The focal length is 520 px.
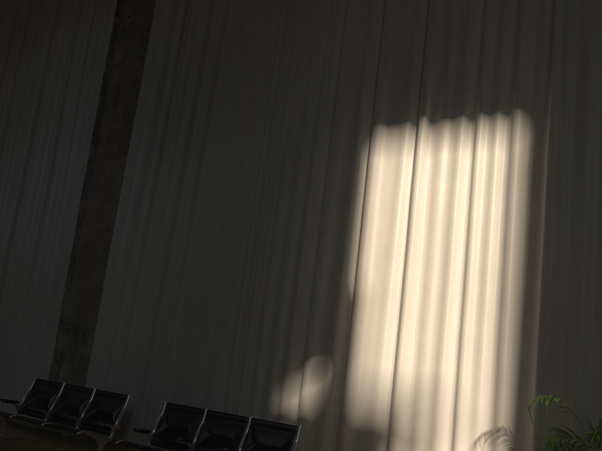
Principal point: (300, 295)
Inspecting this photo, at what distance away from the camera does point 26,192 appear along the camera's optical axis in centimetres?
930

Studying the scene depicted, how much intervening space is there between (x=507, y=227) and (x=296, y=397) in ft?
10.1

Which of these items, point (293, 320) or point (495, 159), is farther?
point (293, 320)

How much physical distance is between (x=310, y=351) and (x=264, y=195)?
225 centimetres

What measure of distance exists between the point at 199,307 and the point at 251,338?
39.2 inches

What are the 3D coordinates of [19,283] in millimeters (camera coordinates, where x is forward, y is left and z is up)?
(8921, 4867, 196)

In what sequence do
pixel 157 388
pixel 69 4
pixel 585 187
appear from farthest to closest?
pixel 69 4 → pixel 157 388 → pixel 585 187

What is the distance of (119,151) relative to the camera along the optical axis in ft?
28.2

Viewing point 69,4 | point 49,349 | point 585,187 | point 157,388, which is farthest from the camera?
point 69,4

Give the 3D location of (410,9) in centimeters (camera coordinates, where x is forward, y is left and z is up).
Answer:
(642, -136, 356)

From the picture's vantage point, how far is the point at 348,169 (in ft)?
21.0

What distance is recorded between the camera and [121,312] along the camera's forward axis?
7770 millimetres

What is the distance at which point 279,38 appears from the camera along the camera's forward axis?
7.19m

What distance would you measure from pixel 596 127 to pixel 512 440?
3.26 m

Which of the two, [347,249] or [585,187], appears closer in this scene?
[585,187]

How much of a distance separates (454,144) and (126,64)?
6.08 metres

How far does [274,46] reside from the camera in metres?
7.29

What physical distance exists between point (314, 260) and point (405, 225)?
120 cm

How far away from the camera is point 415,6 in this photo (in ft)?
20.9

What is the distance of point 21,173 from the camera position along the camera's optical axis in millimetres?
9345

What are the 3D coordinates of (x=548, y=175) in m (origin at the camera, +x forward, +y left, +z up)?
(5.26, -2.52, 1.22)

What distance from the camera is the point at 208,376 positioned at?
6.83m

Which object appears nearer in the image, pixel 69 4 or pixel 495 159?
pixel 495 159
